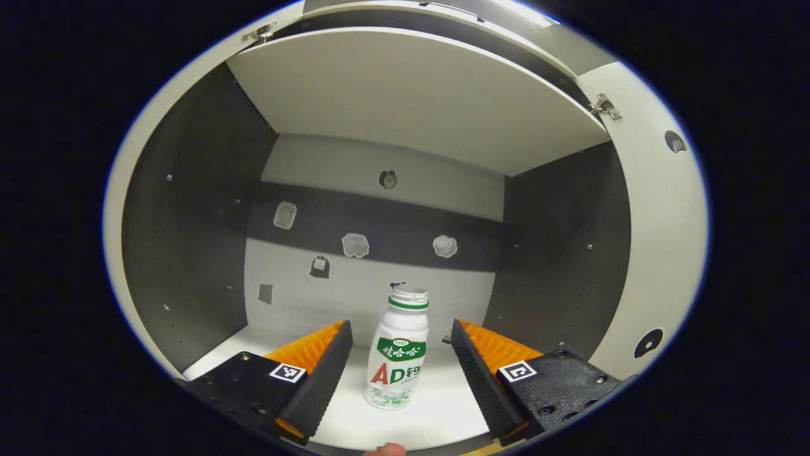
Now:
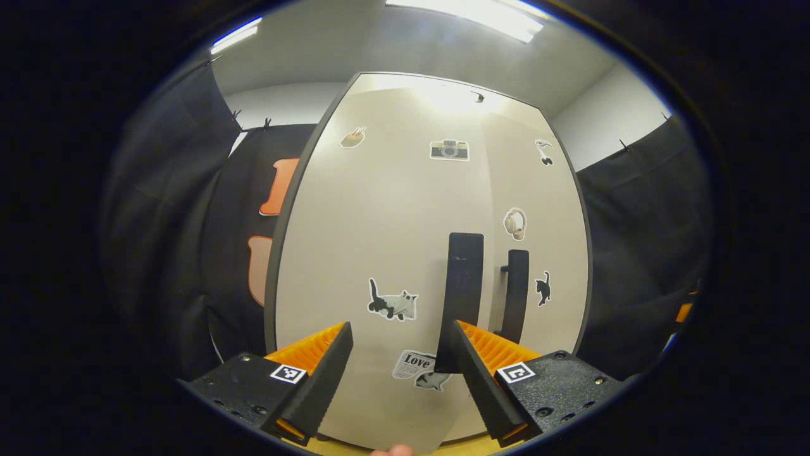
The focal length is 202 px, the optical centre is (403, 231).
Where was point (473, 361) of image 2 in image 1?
on the gripper
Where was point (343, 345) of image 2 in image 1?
on the gripper
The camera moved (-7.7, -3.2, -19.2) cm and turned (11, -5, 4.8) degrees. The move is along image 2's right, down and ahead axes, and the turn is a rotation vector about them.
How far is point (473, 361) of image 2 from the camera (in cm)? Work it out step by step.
Same point in image 1: it moves with the camera, so can't triangulate
Depth by eye: about 8.5 cm
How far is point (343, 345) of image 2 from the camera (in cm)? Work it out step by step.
Same point in image 1: it moves with the camera, so can't triangulate
Depth by eye: about 11.8 cm
